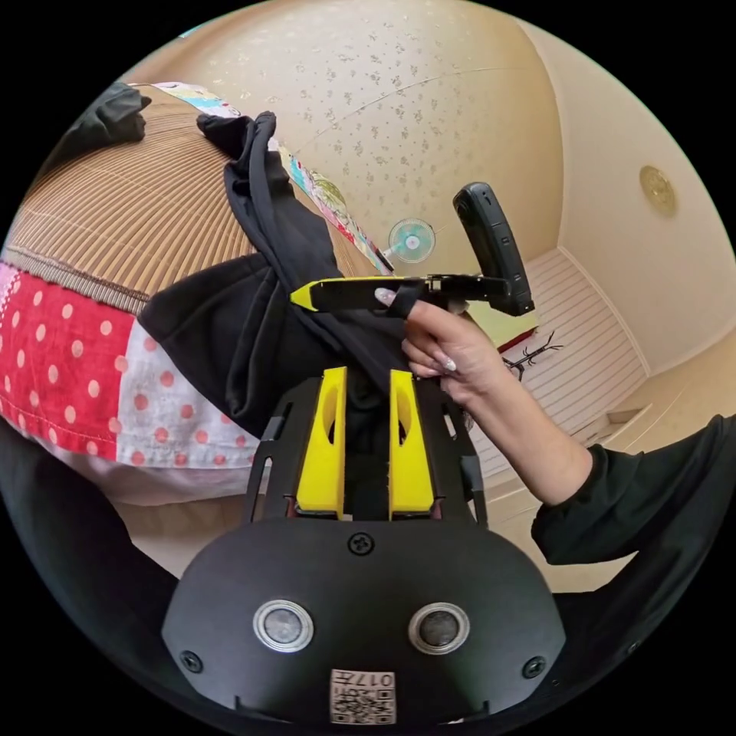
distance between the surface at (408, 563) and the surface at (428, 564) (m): 0.005
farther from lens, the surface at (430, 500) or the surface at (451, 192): surface at (451, 192)
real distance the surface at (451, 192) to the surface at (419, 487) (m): 2.933
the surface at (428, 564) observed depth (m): 0.041
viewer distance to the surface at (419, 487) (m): 0.066
